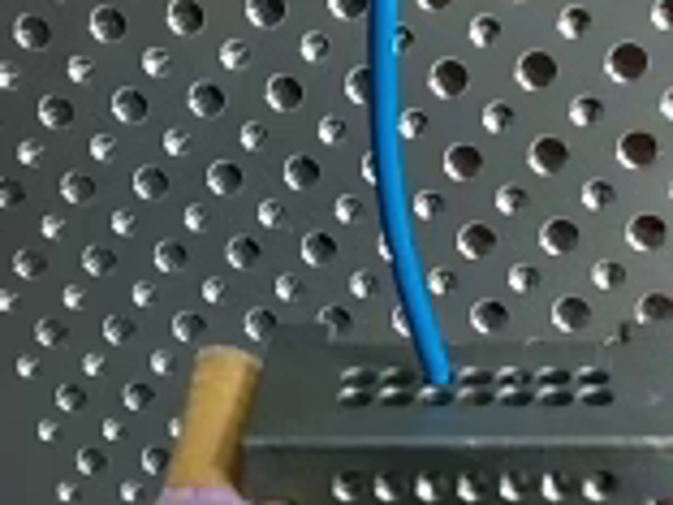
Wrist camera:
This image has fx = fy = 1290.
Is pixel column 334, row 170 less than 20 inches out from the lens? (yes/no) yes
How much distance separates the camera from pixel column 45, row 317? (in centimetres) About 35.2 centimetres.
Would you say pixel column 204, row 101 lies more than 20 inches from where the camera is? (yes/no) no
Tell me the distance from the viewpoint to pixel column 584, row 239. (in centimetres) Approximately 29.4 centimetres.
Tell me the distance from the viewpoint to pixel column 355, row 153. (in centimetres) Approximately 30.3 centimetres.
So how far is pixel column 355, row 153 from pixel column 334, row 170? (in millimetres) They're about 7 millimetres apart.
